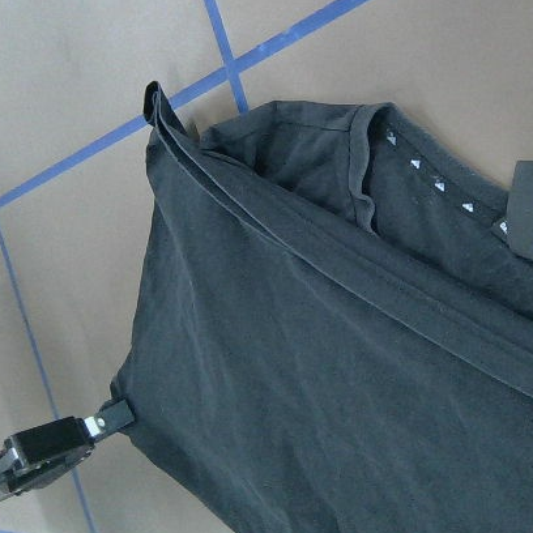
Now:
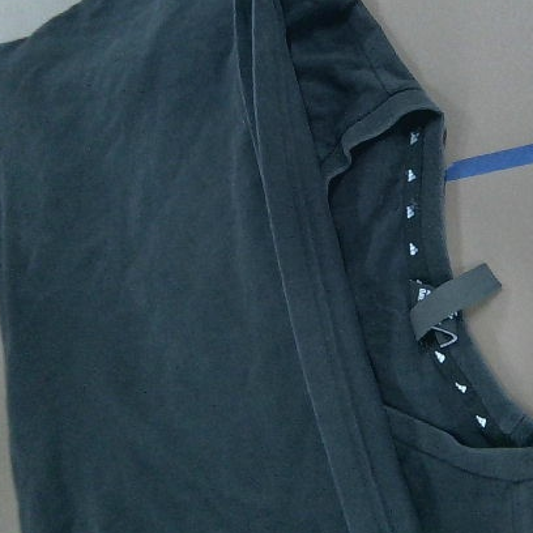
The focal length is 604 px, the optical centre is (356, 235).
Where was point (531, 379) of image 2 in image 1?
[486, 157]
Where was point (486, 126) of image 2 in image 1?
out of view
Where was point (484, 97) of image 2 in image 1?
out of view
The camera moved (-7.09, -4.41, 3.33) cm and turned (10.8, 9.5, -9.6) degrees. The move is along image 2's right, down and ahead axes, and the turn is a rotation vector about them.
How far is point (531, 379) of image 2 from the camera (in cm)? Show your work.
Match in image 1: (486, 157)
Lens distortion: small
With the camera's turn undone = (486, 157) rotated by (-10.8, -9.5, 9.6) degrees = (385, 285)
Shift in x = 385 - 531 = -146 px
Pixels from centre = 385 - 356 = 29 px
Depth = (focal length · move right - pixels from centre · move ahead) / shift = (604 · (-7.09) - 29 · 3.33) / (-146) = (-4282.36 - 96.57) / (-146) = -4378.93 / (-146) = 30.0 cm
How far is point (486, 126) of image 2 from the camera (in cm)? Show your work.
Match in image 1: out of view, so can't triangulate
Depth by eye ≈ 31.8 cm
